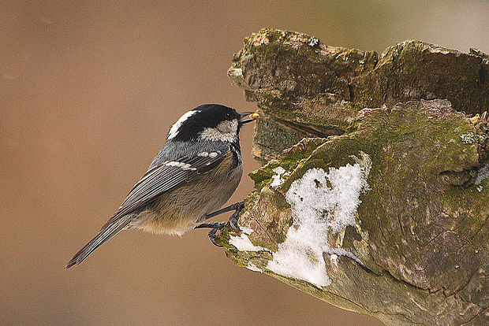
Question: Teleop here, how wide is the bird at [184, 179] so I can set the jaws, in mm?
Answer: 47

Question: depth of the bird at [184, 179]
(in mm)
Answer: 313

